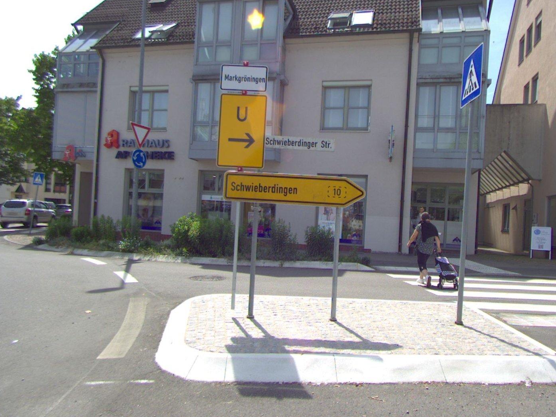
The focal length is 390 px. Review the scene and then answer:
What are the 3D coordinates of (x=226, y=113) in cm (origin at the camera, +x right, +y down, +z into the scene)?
(-63, -113, 497)

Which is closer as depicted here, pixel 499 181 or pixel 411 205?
pixel 411 205

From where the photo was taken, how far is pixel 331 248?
1356 cm

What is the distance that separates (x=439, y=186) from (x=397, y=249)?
4.17m

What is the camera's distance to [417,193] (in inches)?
665

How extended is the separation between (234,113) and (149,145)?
1238 cm

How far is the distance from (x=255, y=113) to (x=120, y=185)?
1331 centimetres

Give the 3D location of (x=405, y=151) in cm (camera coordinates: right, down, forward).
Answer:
(448, -193, 1366)

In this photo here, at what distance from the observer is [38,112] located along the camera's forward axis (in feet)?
77.7

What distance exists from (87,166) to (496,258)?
58.4 ft

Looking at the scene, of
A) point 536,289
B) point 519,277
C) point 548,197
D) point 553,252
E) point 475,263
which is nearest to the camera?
point 536,289

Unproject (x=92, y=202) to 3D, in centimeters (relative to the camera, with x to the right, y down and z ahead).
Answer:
(-773, -25, 1688)

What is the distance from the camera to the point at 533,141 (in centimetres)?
1611

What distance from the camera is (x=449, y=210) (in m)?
17.1

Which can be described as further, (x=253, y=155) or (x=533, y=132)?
(x=533, y=132)

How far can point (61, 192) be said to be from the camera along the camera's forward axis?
53.0 metres

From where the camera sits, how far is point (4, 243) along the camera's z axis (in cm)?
1430

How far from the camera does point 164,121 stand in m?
16.2

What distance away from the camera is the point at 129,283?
24.1ft

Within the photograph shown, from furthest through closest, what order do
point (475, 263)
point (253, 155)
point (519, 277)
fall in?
point (475, 263)
point (519, 277)
point (253, 155)

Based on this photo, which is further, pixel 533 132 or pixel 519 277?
pixel 533 132

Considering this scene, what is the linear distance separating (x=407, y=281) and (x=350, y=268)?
1.93 metres

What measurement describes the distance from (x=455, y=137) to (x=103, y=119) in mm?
13942
